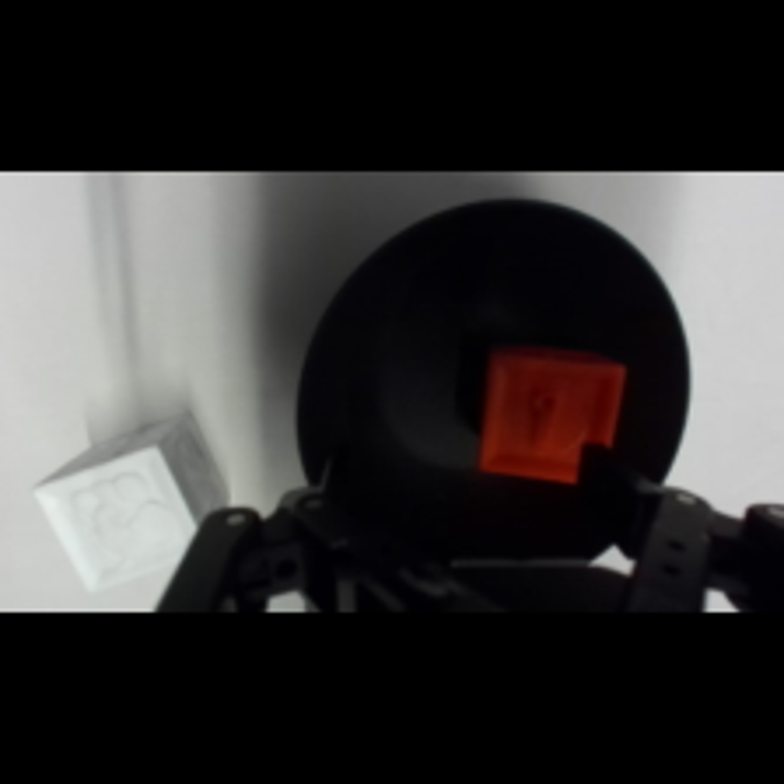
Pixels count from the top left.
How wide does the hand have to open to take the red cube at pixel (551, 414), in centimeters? 6.2 centimeters
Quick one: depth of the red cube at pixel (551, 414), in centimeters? 19.5 centimeters
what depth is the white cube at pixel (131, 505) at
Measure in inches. 7.1 inches
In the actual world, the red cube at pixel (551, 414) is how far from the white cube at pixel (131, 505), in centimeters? 18.9 centimeters
